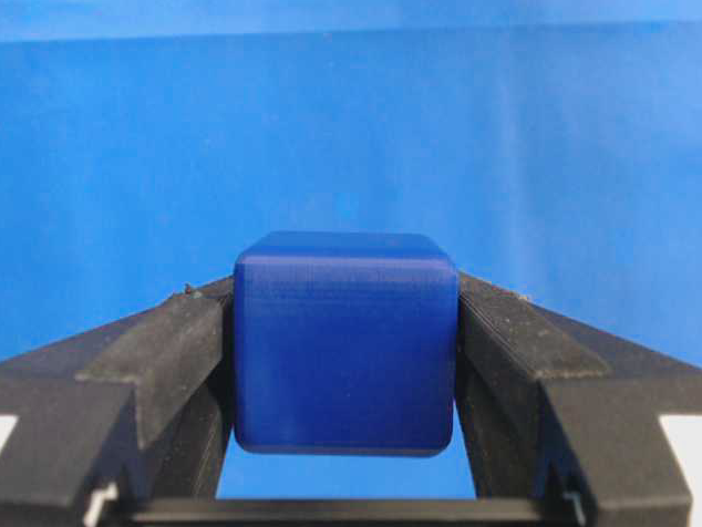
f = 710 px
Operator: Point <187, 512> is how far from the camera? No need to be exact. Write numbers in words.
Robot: eight centimetres
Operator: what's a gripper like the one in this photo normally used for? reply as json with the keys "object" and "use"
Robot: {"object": "gripper", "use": "grabbing, holding and moving things"}
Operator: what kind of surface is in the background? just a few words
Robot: a plain, bright blue surface
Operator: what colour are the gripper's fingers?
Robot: they're dark grey, close to black.
